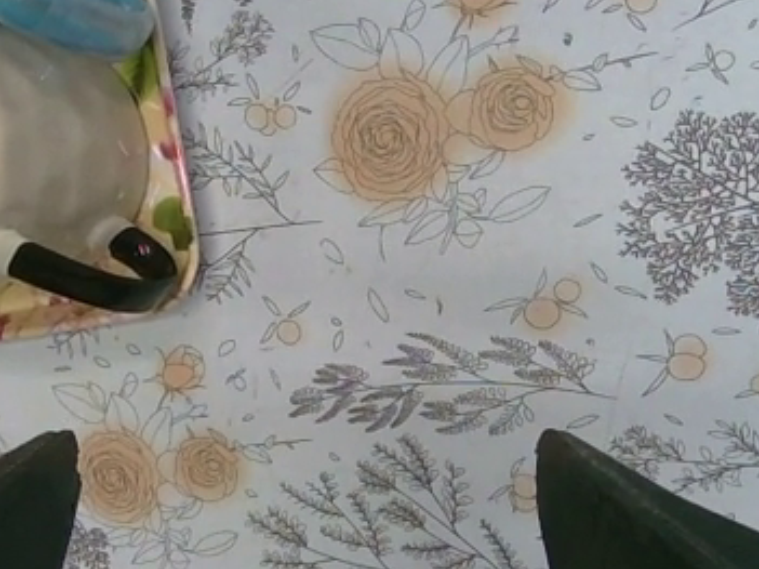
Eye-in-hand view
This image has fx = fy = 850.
Depth-wise, along the approach, the floral tray at 171,180 lies in front of the fingers by 16.3 centimeters.
The lateral offset of the floral tray at 171,180 from the gripper fingertips is 5.1 centimeters left.
